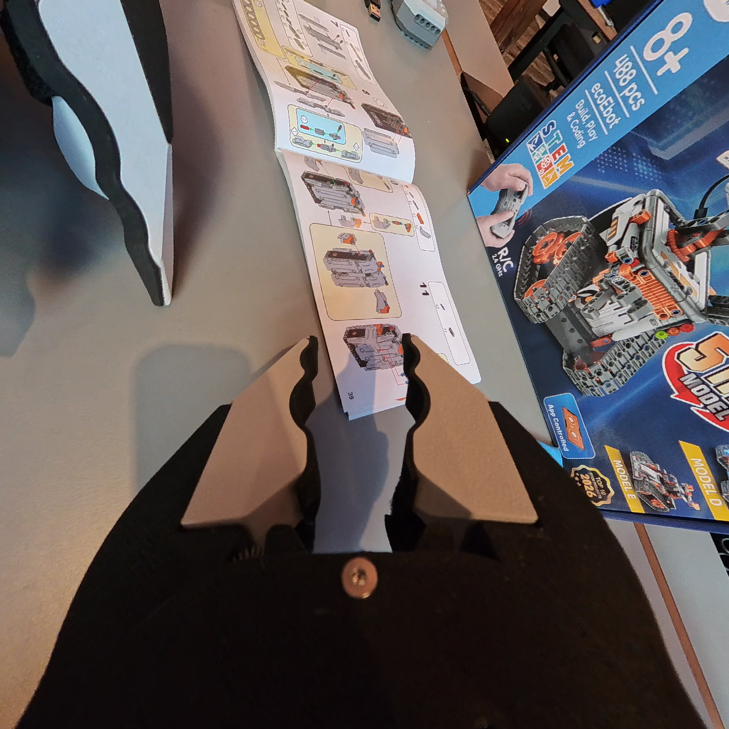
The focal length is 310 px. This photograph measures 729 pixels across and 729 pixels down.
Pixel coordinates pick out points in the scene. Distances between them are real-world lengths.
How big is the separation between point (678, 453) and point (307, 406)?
24.2cm

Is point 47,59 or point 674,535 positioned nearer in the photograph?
point 47,59

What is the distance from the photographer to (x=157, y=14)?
0.104 m

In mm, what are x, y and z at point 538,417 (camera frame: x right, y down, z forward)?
(154, 46, 270)

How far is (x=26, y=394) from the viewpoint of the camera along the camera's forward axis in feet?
0.367

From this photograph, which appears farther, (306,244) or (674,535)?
(674,535)

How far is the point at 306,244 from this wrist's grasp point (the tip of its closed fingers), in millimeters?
80

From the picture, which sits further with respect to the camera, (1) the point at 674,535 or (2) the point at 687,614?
(1) the point at 674,535

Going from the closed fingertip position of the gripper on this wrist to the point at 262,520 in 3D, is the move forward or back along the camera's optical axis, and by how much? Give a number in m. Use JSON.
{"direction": "back", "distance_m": 0.089}

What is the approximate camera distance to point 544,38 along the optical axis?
5.492 feet

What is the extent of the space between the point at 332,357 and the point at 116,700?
0.493ft

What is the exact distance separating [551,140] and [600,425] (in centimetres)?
22.9

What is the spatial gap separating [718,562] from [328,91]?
0.644 m

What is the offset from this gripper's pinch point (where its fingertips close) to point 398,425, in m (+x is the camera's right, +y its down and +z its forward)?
(0.023, 0.051, 0.039)

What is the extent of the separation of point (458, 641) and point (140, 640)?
45 millimetres

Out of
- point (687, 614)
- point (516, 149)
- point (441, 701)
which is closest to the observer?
point (441, 701)

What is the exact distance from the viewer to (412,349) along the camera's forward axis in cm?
12.2

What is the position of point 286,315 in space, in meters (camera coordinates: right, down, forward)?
(-0.045, -0.028, 0.175)

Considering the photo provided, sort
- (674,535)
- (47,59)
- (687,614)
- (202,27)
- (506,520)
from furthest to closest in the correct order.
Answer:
(674,535)
(687,614)
(202,27)
(47,59)
(506,520)

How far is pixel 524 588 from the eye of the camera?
0.160ft

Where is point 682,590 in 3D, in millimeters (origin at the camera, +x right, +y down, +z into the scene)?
(317, 225, 305)

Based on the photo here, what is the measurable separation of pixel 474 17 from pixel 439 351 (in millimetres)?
642

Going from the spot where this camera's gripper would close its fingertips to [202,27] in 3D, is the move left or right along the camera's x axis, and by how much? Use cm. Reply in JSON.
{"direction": "left", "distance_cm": 10.7}

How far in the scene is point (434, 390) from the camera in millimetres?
98

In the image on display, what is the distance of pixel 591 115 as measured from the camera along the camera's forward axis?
22.2cm

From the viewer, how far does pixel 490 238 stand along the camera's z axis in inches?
11.87

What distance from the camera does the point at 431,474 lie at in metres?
0.071
